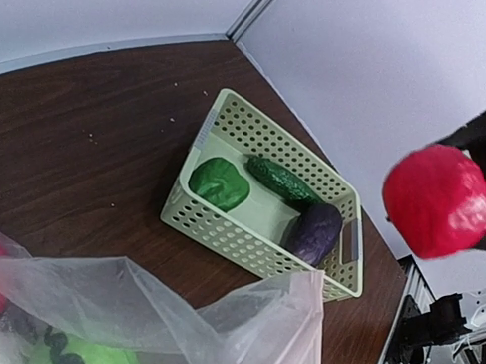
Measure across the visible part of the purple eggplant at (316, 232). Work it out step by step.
Real size ≈ 6.8 cm
Edges: (297, 221), (336, 244)
Size in the image = √((336 − 297)² + (244 − 221)²) = 45 px
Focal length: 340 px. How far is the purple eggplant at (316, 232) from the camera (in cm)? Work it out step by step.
Distance from the camera = focal length × real size ÷ size in the image = 340 × 6.8 ÷ 45 = 51.4 cm
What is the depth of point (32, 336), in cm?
22.0
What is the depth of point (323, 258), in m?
0.472
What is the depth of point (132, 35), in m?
0.530
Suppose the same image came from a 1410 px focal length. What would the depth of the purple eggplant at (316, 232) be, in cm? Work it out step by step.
Distance from the camera = focal length × real size ÷ size in the image = 1410 × 6.8 ÷ 45 = 213.1 cm
